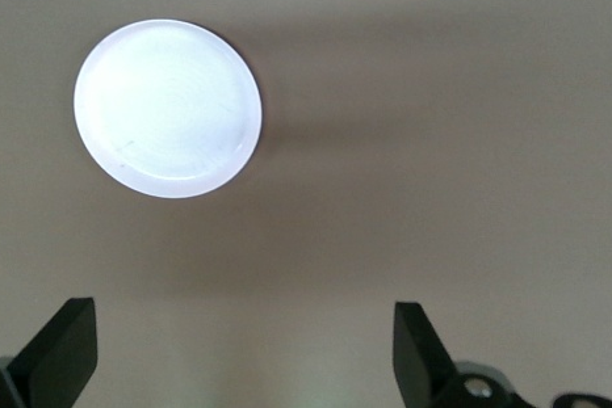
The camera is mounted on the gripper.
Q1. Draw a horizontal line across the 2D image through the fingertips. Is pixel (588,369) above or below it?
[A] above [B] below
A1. B

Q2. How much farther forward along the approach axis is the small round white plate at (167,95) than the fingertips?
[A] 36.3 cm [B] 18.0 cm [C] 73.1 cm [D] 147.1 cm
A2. A

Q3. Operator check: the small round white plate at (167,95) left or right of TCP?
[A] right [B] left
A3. B

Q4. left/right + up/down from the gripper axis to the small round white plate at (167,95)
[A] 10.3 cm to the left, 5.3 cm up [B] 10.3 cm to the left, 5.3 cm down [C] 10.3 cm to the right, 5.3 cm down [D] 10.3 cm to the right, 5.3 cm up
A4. A

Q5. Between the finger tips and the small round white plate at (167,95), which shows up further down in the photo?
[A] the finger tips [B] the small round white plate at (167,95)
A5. A

